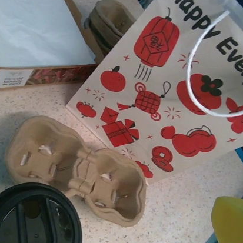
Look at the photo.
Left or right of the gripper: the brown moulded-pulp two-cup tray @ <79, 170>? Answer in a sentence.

The lateral correction needed for the brown moulded-pulp two-cup tray @ <79, 170> is to the left.

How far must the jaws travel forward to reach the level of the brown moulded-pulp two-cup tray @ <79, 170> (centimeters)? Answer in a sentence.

The gripper's remaining advance to be level with the brown moulded-pulp two-cup tray @ <79, 170> is 18.1 centimeters.

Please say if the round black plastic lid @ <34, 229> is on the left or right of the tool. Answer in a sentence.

The side of the gripper that the round black plastic lid @ <34, 229> is on is the left.

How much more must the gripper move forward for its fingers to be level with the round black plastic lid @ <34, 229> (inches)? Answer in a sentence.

The forward distance from the fingertips along the gripper's pointing direction to the round black plastic lid @ <34, 229> is 2.1 inches.

